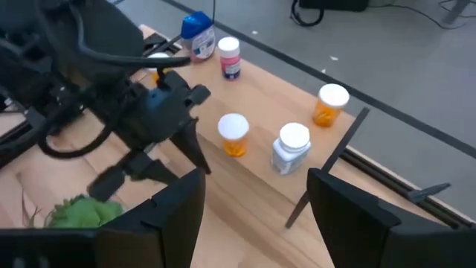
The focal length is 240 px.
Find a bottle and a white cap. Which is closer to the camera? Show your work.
Bottle: at (291, 145), depth ≈ 31.6 cm
White cap: at (335, 97), depth ≈ 37.5 cm
Compare the depths: 31.6 < 37.5
Closer to the camera: bottle
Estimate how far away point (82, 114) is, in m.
0.664
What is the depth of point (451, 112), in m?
1.580
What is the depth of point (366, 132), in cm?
154.4
